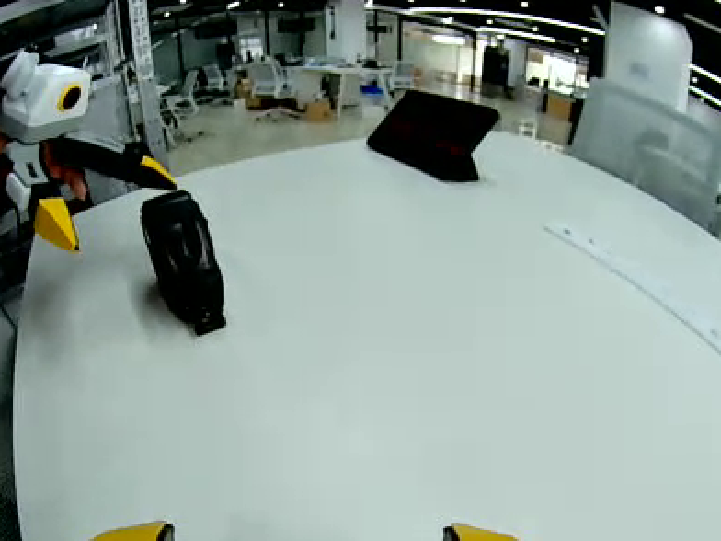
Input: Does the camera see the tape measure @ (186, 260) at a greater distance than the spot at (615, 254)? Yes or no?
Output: No.
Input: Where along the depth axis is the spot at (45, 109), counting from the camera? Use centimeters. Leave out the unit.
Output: 22.4
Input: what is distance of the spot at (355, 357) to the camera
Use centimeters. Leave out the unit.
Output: 24.8
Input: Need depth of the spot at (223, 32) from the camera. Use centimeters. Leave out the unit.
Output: 478.4
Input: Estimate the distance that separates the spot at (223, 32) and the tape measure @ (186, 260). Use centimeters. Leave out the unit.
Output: 606.2
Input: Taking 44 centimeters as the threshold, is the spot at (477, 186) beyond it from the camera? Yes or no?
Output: Yes.
